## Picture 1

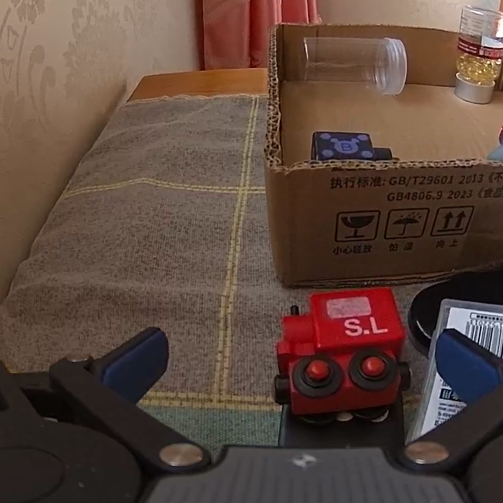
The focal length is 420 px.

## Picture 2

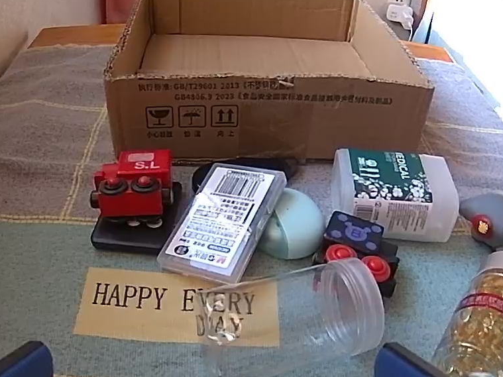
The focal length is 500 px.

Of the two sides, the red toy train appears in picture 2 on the left.
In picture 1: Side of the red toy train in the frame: right.
